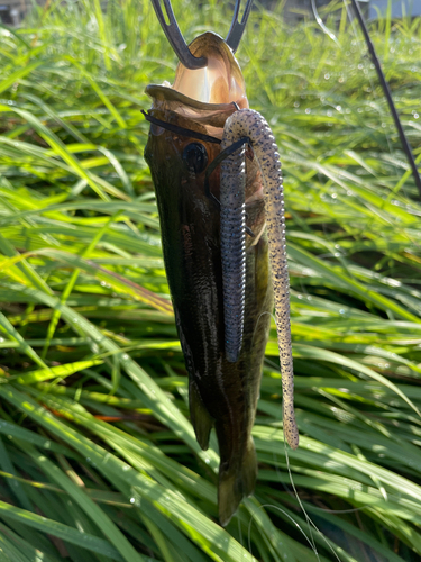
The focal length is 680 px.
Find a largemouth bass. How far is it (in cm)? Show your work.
Pixel: (206, 262)
Opposite edges: (195, 39), (229, 518)
Apparent span = sqrt((229 - 195)**2 + (518 - 39)**2) = 480 px
Physical span ~ 18.2 cm
Depth = focal length * physical span / apparent span = 680 * 18.2 / 480 = 25.8 cm
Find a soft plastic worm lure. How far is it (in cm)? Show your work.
Pixel: (237, 241)
Opposite edges: (244, 109), (291, 446)
Apparent span = sqrt((291 - 244)**2 + (446 - 109)**2) = 340 px
Physical span ~ 11.7 cm
Depth = focal length * physical span / apparent span = 680 * 11.7 / 340 = 23.4 cm
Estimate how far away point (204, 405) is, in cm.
30.6
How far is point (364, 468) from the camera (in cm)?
38.5
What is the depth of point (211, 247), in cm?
25.5
